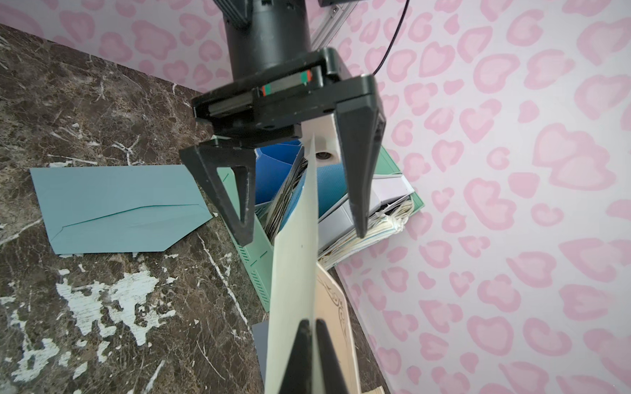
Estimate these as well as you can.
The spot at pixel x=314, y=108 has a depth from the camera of 13.5 centimetres.
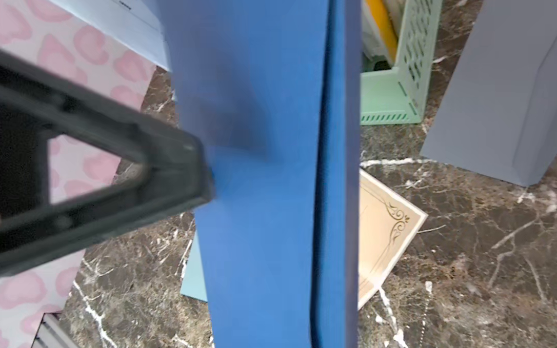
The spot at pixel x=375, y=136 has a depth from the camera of 40.9 centimetres.
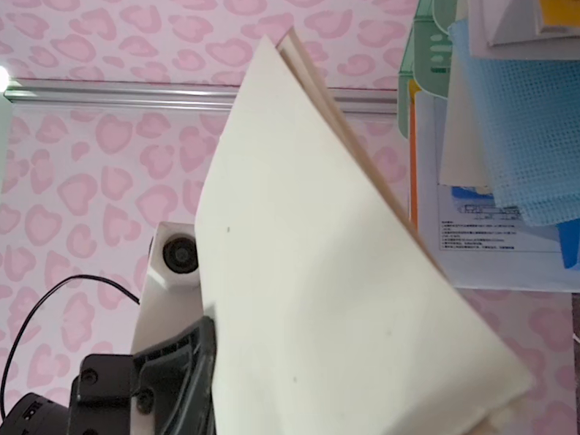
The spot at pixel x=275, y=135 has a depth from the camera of 15.1 centimetres.
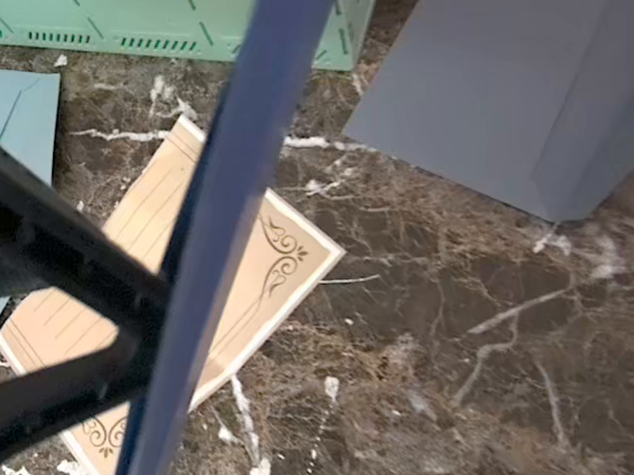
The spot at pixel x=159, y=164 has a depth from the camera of 41.2 centimetres.
